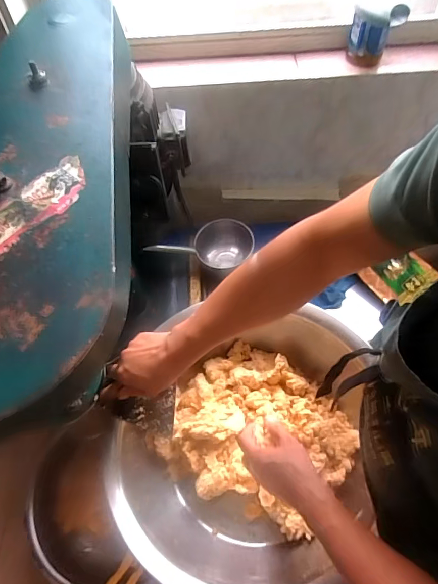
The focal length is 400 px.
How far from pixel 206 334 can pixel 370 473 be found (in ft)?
0.852

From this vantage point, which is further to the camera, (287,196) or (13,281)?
(287,196)

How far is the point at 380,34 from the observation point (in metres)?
0.881

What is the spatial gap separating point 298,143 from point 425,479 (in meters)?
0.890

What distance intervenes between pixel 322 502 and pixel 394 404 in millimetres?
146

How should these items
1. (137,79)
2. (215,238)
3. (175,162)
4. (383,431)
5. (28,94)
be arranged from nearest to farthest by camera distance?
(383,431) < (28,94) < (137,79) < (175,162) < (215,238)

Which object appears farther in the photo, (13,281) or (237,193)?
(237,193)

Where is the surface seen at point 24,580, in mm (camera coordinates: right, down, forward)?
(-631, 936, 1330)

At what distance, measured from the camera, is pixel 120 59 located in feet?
2.304

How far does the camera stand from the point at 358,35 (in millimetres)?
893

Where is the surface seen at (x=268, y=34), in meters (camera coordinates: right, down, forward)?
(0.115, -0.608, 0.943)

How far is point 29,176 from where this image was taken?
482 millimetres

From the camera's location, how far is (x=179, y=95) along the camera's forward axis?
36.20 inches

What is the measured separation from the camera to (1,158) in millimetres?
494

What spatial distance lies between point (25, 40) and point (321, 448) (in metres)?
0.820

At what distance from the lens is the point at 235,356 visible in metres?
0.798

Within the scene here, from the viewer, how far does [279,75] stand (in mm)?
921

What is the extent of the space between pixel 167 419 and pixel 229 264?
0.662 m

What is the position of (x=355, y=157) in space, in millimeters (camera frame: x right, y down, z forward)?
(370, -364, 1089)

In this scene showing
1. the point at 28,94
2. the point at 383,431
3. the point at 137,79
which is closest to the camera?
the point at 383,431

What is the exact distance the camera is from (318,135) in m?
1.046

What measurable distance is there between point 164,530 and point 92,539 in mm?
846

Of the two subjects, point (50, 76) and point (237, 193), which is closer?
point (50, 76)
